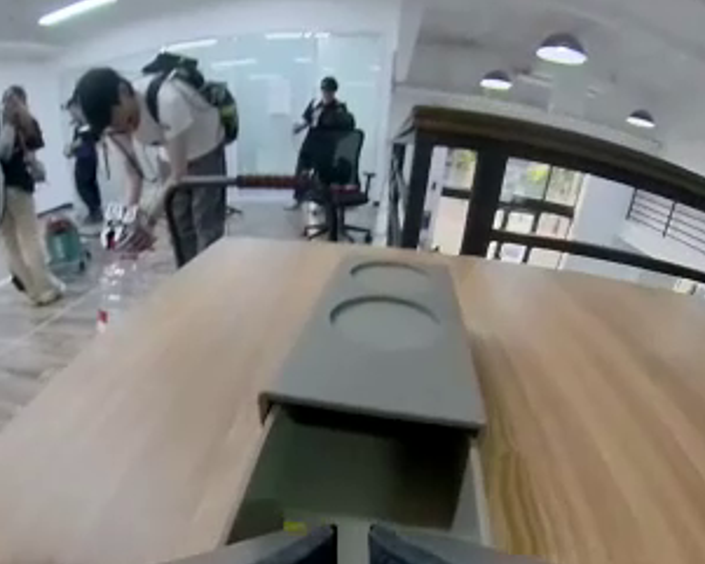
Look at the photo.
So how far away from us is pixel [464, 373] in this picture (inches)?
8.0 inches
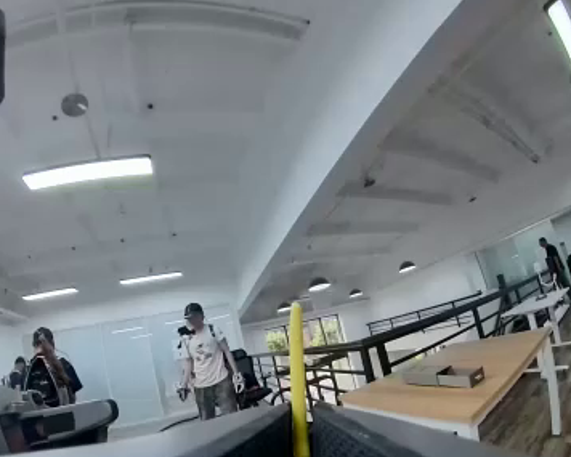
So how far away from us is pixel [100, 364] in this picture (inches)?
163.1 inches
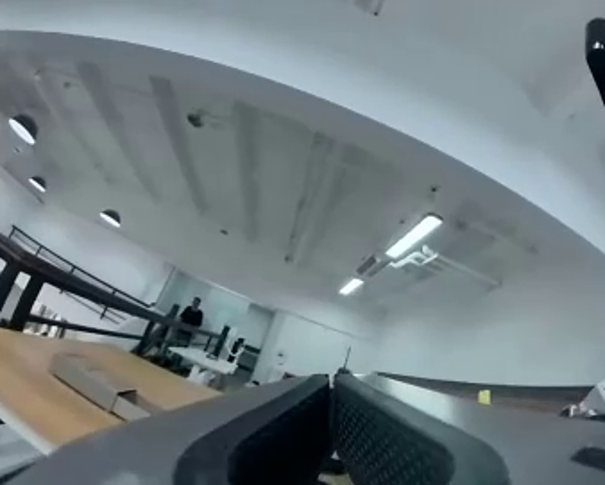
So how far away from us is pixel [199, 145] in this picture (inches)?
174.3 inches
